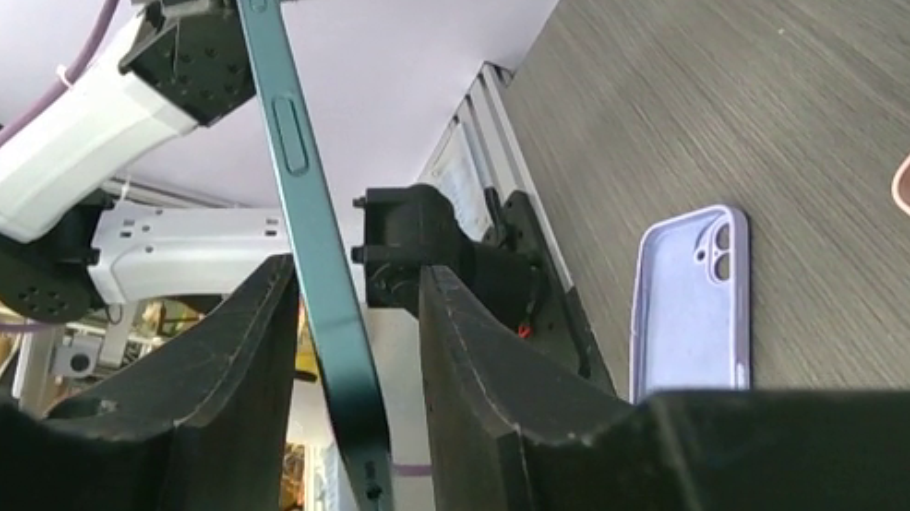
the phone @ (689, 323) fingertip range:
314 millimetres
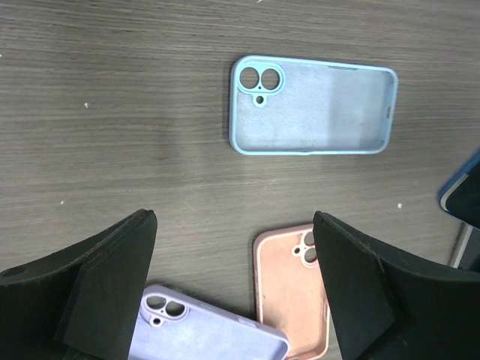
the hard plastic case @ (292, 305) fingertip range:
186 millimetres
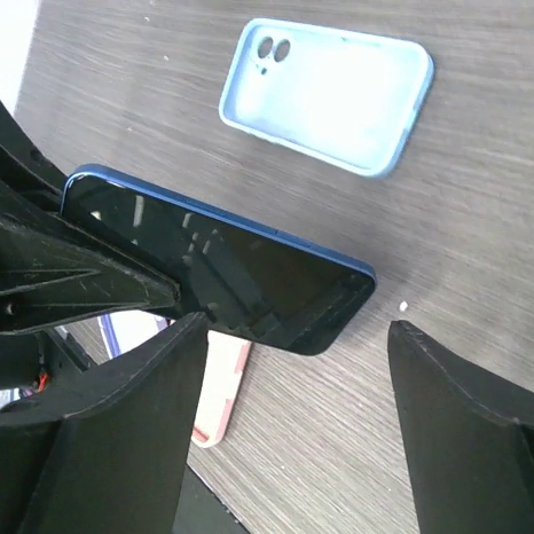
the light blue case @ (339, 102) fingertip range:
183 millimetres
